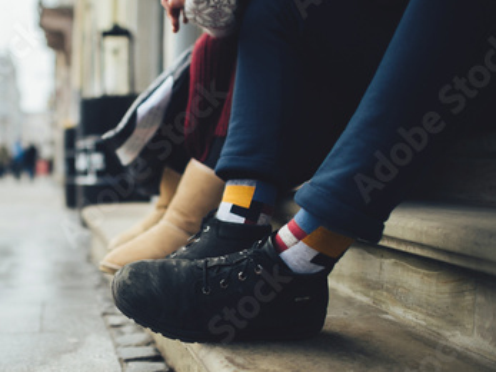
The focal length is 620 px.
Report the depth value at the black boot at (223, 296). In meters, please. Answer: Around 0.817m
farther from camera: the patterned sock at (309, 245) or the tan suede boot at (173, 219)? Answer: The tan suede boot
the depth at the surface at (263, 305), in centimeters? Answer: Around 81.1cm
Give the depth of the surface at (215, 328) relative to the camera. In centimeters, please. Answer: Around 82.7cm
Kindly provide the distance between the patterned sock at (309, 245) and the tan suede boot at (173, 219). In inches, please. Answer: Around 16.0in
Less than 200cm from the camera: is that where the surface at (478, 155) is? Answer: Yes
